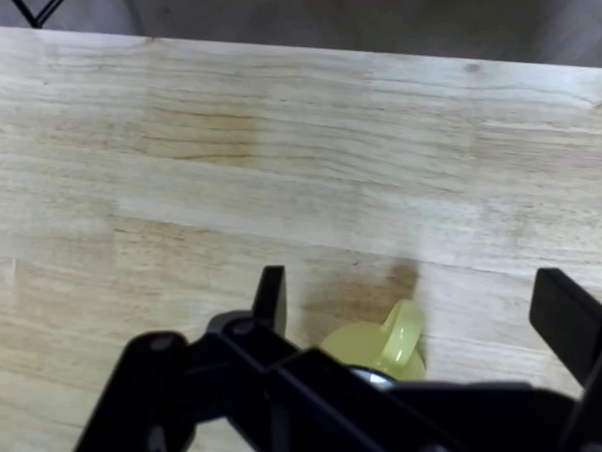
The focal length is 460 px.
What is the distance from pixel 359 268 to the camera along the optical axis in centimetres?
33.9

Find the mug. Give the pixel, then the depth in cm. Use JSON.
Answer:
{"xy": [357, 343], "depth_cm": 29.5}

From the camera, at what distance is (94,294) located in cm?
40.2

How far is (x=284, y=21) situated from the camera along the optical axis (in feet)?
3.47

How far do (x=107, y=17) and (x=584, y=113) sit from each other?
118.5cm

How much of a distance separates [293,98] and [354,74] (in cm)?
4.6

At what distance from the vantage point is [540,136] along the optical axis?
0.29m

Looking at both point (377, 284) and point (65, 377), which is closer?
point (377, 284)

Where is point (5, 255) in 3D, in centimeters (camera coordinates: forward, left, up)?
(41.9, 25.9, -2.6)

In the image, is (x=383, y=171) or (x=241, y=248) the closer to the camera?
(x=383, y=171)

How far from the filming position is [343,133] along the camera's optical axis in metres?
0.33

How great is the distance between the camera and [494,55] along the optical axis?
946mm

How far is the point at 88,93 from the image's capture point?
14.67 inches

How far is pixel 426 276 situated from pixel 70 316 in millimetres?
306

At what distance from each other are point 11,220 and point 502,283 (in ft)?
1.33

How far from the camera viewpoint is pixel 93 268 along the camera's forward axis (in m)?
0.40

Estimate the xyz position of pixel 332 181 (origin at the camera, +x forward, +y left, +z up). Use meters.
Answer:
(0.334, -0.023, 0.033)

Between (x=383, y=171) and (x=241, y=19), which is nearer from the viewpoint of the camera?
(x=383, y=171)
